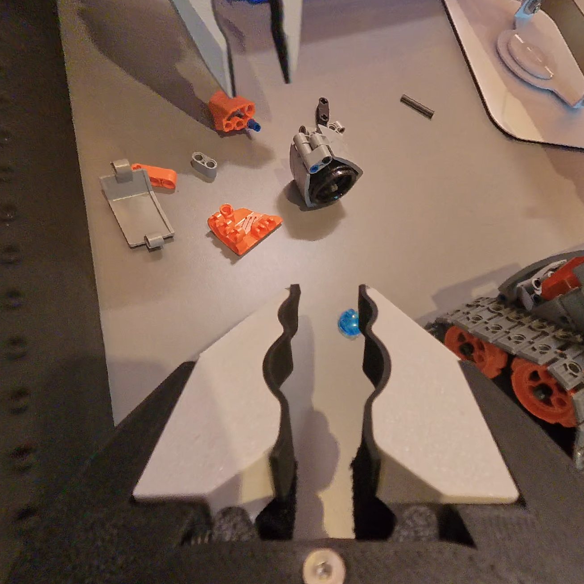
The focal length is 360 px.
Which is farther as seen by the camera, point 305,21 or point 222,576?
point 305,21

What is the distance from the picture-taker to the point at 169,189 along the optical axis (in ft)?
0.75

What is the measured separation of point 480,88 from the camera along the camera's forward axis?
0.35 m

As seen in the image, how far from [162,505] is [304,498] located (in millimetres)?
127

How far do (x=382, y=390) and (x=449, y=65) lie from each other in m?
0.39

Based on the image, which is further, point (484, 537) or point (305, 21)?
point (305, 21)

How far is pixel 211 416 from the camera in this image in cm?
7.7

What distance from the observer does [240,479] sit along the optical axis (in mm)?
64

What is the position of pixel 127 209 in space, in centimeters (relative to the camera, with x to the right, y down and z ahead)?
(-8.9, -4.2, 21.4)

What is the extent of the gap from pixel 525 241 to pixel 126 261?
0.941 feet

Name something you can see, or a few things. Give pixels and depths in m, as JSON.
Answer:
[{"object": "orange wedge", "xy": [243, 227], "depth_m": 0.225}, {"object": "grey hinged panel", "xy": [134, 202], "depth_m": 0.217}, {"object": "black axle", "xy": [417, 107], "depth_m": 0.314}, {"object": "grey motor block", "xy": [320, 169], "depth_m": 0.213}, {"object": "small orange beam", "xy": [159, 174], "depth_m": 0.223}, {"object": "grey two-hole link", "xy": [204, 164], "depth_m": 0.235}]

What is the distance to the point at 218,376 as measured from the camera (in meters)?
0.09

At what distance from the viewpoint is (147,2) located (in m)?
0.29

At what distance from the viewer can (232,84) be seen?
220mm

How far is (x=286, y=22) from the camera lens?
0.21 m

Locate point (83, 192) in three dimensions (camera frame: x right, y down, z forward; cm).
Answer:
(-11.0, -5.1, 21.3)

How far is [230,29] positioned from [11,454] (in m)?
0.31
